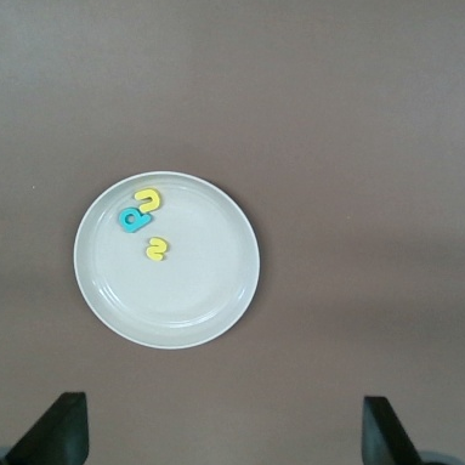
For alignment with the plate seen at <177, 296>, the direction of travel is left.
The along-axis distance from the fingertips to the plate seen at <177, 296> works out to 14.4 inches.
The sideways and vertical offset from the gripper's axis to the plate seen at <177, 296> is 3.1 inches to the left and 2.1 inches down.
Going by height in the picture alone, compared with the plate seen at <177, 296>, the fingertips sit lower.
